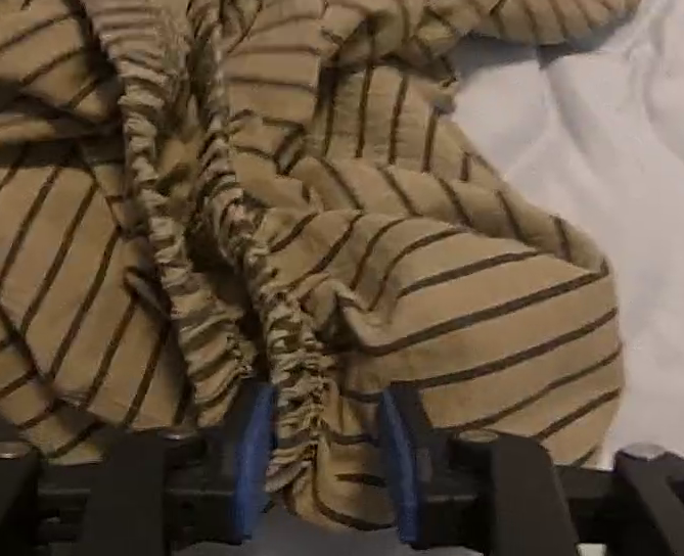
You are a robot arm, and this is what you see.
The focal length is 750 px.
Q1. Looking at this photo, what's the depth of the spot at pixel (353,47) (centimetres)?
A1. 21 centimetres.

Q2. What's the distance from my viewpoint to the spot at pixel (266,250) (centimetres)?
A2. I'd say 15 centimetres.

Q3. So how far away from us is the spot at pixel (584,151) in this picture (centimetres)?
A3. Around 28 centimetres.

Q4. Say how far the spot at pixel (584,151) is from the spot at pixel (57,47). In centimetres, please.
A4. Estimated: 19 centimetres.

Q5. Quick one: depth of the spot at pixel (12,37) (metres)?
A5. Roughly 0.16 metres.

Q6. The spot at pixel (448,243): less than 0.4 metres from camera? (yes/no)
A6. yes

